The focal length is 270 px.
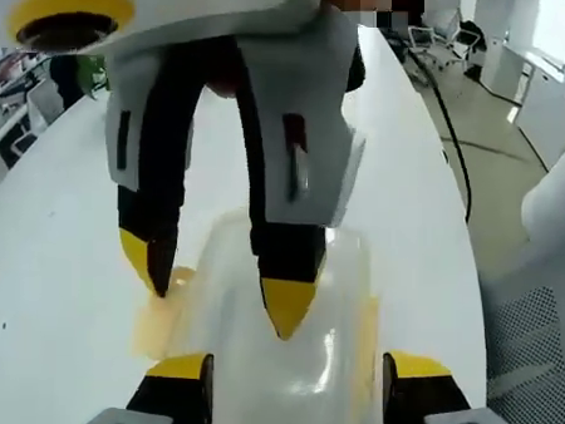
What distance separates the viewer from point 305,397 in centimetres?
16.4

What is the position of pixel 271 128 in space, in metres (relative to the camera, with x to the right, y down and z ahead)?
(-0.003, -0.025, 0.076)

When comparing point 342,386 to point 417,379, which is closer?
point 417,379

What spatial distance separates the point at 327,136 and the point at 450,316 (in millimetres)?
208

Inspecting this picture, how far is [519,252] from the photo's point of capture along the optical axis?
0.544 feet

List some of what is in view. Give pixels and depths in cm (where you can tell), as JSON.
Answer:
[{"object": "clear plastic container", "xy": [293, 410]}, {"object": "yellow latch", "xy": [153, 325]}, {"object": "white table", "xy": [40, 304]}, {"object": "floor", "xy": [481, 153], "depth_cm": 153.5}]

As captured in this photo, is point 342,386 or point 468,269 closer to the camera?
point 342,386

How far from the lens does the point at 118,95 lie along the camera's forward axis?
8.5 centimetres

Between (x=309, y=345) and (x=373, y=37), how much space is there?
1069 mm

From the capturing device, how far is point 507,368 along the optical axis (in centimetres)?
14.6

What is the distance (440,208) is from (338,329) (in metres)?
0.182

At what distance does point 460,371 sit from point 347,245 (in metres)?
0.161

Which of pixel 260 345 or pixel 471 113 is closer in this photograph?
pixel 260 345

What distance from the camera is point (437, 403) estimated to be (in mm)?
52

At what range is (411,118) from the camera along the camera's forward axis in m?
0.395

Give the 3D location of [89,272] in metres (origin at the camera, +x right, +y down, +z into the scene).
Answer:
(-0.247, 0.069, 0.265)

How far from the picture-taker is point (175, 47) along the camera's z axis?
0.075 meters

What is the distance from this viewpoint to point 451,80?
2.426 meters
